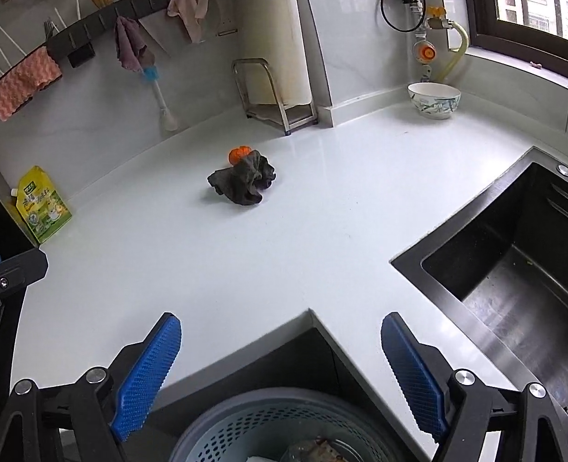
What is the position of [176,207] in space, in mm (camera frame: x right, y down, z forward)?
(-181, -41, 457)

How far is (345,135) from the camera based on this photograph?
0.51 metres

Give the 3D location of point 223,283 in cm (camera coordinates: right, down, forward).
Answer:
(-6.7, 5.8, 30.8)

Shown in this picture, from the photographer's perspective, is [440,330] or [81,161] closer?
[440,330]

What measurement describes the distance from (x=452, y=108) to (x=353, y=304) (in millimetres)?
474

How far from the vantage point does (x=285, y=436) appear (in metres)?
0.36

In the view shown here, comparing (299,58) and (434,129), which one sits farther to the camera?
(434,129)

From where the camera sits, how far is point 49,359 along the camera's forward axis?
267 mm

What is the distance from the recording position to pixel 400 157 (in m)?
0.42

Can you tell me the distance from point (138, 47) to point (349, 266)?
56.2cm

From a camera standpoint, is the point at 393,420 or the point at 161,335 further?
the point at 393,420

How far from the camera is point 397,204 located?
34.0 cm

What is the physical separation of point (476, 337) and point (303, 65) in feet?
1.50

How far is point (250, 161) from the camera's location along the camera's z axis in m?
0.40

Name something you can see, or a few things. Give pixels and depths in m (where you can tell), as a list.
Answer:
- bin [229, 422]: 0.275 m
- black sink [533, 283]
- china bowl [434, 98]: 0.453 m

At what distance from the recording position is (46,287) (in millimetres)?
392

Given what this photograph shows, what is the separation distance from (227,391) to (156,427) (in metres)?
0.11

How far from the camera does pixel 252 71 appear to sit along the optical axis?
560mm
